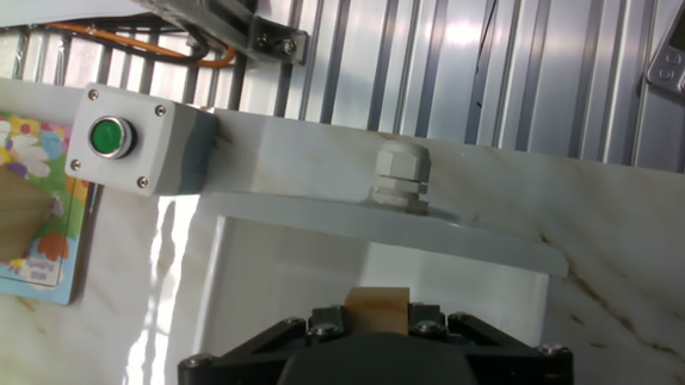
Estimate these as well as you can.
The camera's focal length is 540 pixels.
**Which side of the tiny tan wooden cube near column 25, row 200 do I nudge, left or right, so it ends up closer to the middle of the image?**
left

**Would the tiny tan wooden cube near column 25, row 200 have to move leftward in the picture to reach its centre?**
no

